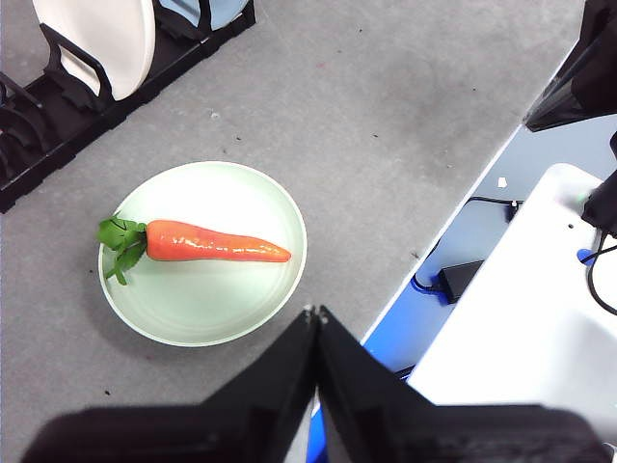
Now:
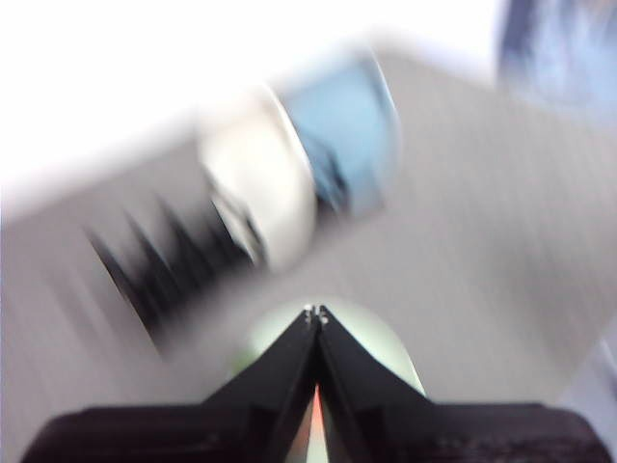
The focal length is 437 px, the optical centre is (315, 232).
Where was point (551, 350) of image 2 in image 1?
[436, 177]
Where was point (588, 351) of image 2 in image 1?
[471, 174]
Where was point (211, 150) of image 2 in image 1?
out of view
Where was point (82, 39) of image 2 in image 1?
out of view
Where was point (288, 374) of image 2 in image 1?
on the gripper
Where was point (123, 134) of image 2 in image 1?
out of view
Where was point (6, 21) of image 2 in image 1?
out of view
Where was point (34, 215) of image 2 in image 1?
out of view
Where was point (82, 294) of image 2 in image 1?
out of view
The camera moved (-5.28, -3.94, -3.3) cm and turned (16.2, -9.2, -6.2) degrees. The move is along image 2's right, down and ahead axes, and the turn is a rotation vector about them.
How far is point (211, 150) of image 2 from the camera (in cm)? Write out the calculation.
In image 1: out of view, so can't triangulate
Depth by eye ≈ 63.2 cm
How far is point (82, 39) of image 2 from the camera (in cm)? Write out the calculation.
In image 1: out of view, so can't triangulate
Depth by eye ≈ 69.3 cm
